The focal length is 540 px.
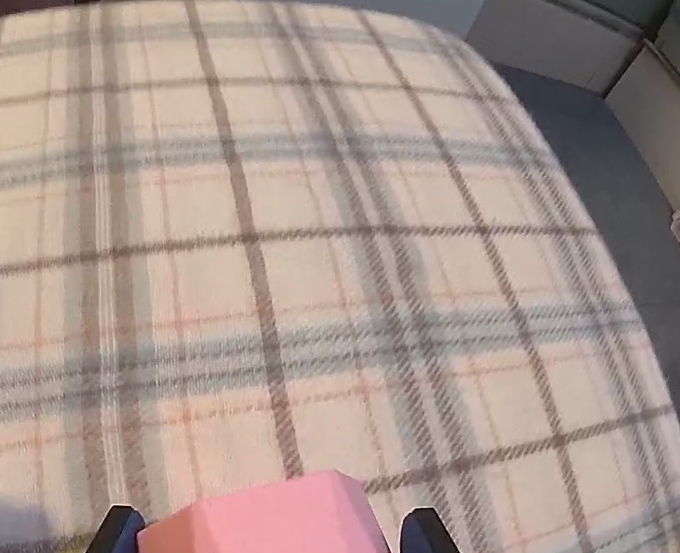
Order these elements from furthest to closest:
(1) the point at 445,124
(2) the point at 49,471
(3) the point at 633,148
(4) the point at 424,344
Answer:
(3) the point at 633,148
(1) the point at 445,124
(4) the point at 424,344
(2) the point at 49,471

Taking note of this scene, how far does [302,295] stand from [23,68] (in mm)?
179

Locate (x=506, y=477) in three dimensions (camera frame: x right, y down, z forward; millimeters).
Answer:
(59, 66, 169)

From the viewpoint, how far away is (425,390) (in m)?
0.18

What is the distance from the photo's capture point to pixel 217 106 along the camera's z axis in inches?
8.92

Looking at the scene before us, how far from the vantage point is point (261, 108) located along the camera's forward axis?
0.766ft

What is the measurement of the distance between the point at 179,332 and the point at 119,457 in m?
0.04

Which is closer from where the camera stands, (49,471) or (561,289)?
(49,471)

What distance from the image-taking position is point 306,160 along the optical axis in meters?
0.22

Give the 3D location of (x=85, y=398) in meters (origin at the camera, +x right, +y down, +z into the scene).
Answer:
(-0.075, 0.034, 0.144)

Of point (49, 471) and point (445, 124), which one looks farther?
point (445, 124)

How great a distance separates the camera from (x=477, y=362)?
0.19 m

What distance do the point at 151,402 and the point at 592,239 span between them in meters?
0.22

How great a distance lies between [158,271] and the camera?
174mm

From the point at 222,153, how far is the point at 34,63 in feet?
0.38

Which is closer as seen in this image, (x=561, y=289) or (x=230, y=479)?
(x=230, y=479)

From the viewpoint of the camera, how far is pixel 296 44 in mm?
271

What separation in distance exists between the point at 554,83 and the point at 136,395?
1.68 metres

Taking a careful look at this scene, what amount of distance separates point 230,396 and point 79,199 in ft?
0.31

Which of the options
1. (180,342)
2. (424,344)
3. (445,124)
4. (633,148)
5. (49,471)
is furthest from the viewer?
(633,148)

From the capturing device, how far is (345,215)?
8.27 inches

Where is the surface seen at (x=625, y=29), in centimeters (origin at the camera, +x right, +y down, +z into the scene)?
(88.7, -79.9, 136.4)

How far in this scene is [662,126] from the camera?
4.509 ft
